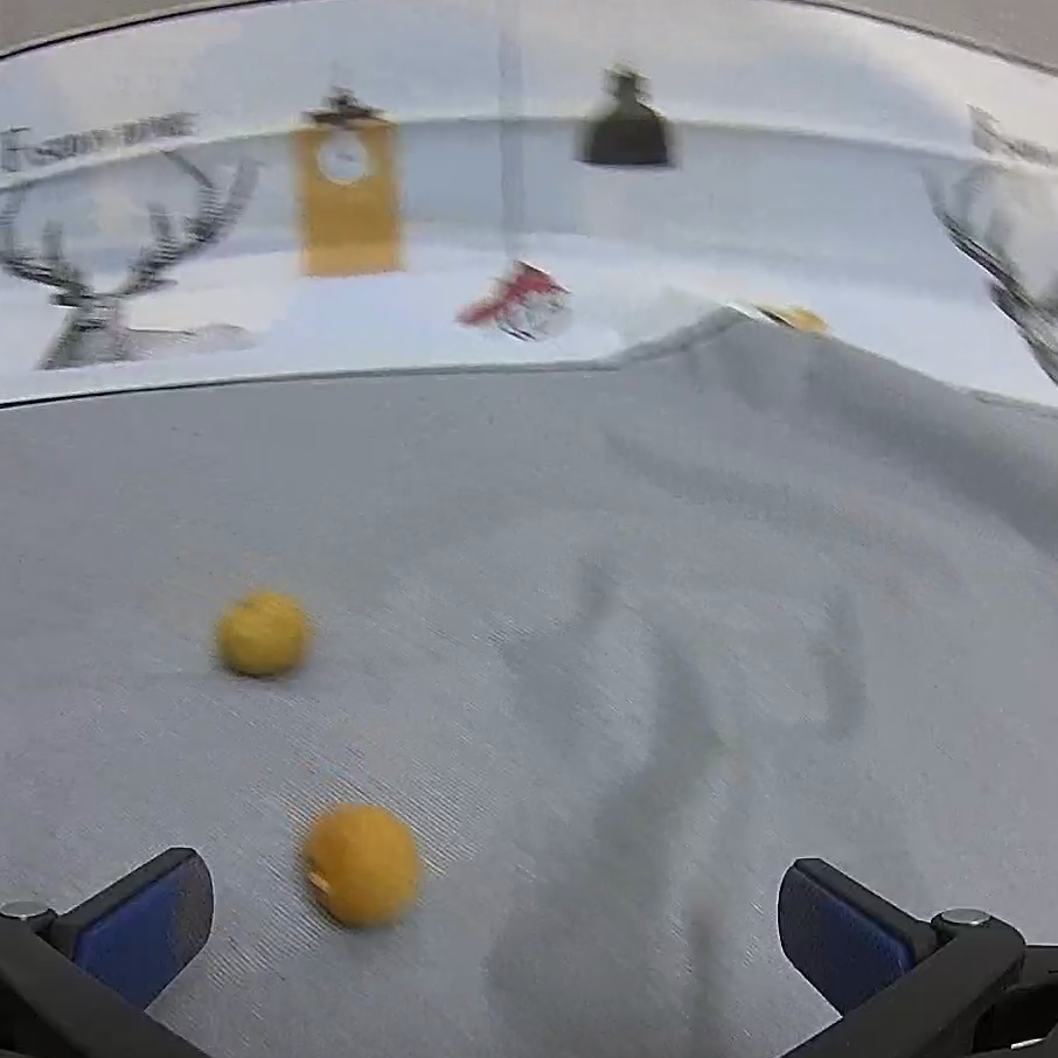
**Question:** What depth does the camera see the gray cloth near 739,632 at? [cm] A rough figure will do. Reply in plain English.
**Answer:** The gray cloth near 739,632 appears at a camera distance of 26 cm.

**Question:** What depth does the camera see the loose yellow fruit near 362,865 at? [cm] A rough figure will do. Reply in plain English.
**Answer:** The loose yellow fruit near 362,865 appears at a camera distance of 18 cm.

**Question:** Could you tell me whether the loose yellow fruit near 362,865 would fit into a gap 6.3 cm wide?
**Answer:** yes

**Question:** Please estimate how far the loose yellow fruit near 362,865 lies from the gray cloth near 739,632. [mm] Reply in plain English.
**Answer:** The real-world distance between the loose yellow fruit near 362,865 and the gray cloth near 739,632 is approximately 138 mm.

